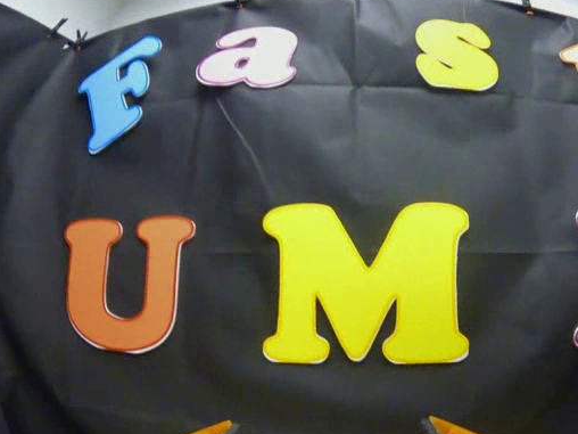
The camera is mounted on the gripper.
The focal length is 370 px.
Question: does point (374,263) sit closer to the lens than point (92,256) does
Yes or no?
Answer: Yes

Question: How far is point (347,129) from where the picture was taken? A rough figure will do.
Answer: 606 mm

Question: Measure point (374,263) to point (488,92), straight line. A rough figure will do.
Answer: 444 mm

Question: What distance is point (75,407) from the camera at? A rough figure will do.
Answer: 551 mm

